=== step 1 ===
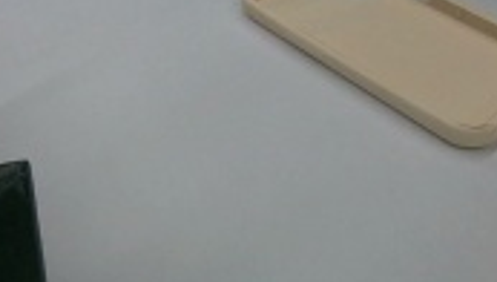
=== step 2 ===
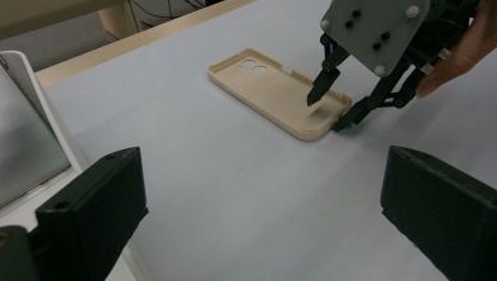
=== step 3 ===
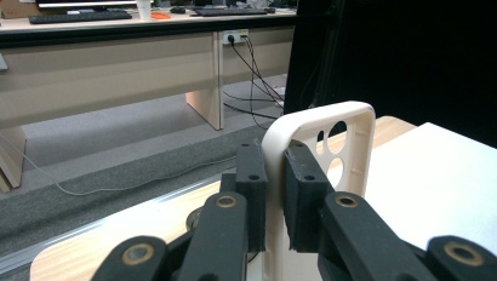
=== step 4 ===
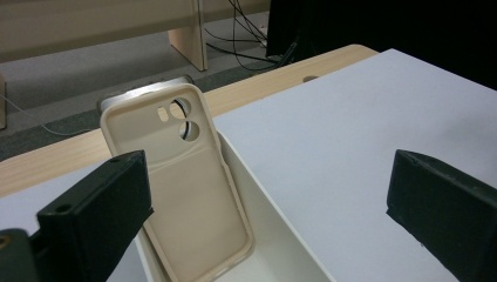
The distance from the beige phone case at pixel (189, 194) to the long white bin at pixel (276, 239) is 8 centimeters.
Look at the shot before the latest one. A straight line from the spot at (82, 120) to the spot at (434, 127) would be 216 centimeters long.
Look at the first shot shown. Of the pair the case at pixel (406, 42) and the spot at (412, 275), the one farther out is the case at pixel (406, 42).
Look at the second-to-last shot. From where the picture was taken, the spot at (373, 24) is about 125 centimeters away.
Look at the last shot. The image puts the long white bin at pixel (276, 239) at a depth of 20 centimeters.
